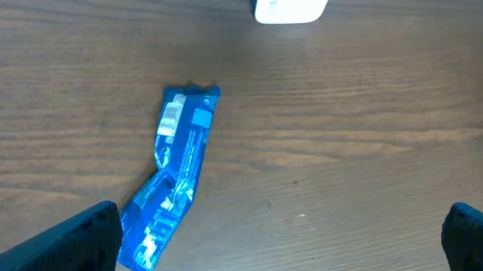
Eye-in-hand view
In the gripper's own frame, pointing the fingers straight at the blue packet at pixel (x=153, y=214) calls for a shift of 0.114 meters left and 0.153 meters down.
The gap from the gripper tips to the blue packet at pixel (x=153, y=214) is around 0.247 meters.
